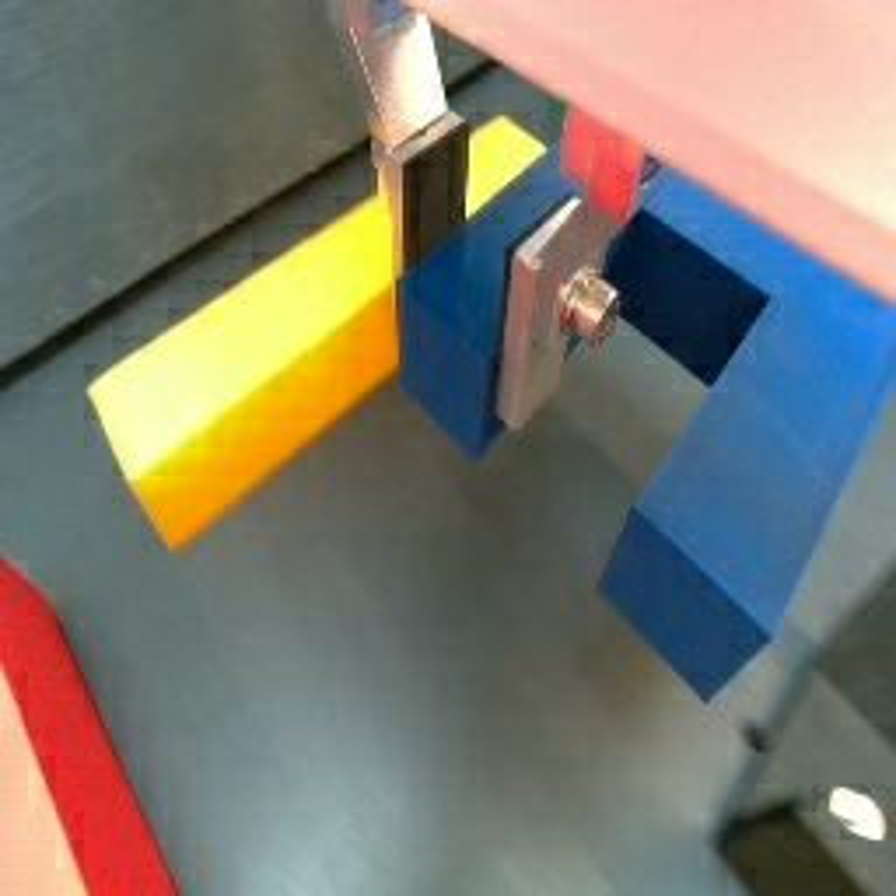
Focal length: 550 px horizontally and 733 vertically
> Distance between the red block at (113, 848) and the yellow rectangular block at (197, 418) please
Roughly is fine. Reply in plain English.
Estimated: 0.09 m.
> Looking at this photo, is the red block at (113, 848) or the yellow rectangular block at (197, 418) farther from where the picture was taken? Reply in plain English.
The yellow rectangular block, I'd say.
